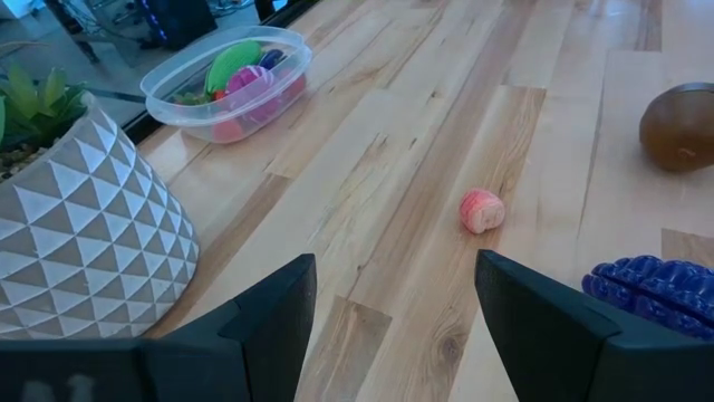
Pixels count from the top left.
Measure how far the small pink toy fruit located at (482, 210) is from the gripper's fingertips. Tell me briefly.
Approximately 13.9 cm.
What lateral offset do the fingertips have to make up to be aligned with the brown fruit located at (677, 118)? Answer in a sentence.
My estimate is 18.8 cm to the right.
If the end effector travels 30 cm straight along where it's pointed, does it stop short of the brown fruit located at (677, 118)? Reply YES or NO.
NO
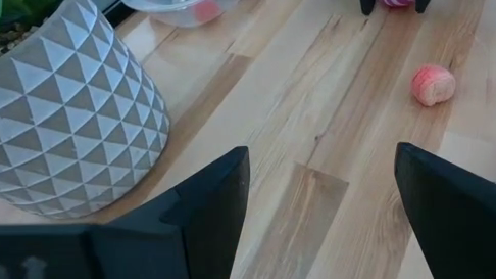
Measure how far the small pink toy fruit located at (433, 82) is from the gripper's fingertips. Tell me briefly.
Approximately 14.5 cm.
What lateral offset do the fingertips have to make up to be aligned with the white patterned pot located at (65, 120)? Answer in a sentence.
My estimate is 14.1 cm to the left.
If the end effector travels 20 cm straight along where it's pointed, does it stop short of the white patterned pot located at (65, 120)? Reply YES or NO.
NO
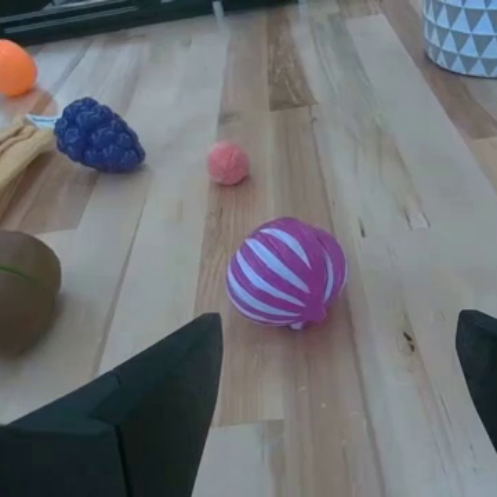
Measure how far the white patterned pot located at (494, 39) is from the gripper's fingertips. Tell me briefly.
Approximately 31.6 cm.
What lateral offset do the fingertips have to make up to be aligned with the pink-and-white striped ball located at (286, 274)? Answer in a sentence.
My estimate is 1.5 cm to the left.
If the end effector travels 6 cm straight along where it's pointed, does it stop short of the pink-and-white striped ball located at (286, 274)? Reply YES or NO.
YES
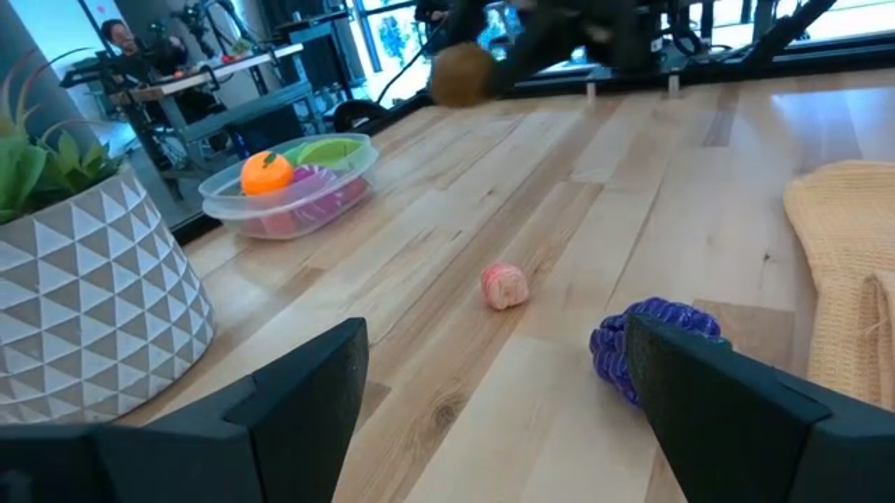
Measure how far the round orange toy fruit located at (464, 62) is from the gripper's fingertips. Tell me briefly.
Approximately 27.7 cm.
